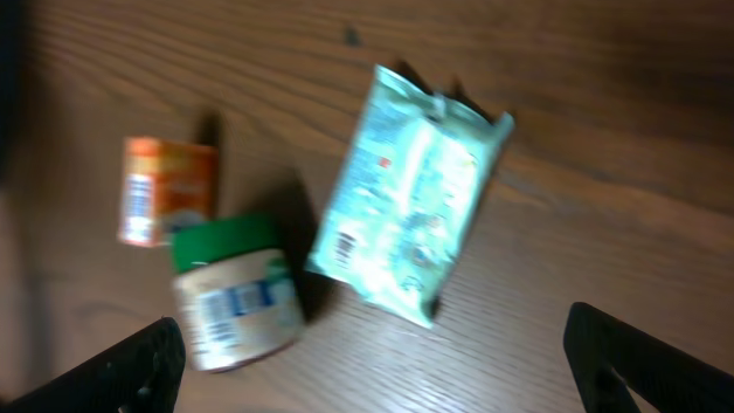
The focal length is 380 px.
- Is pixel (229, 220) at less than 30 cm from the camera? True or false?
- True.
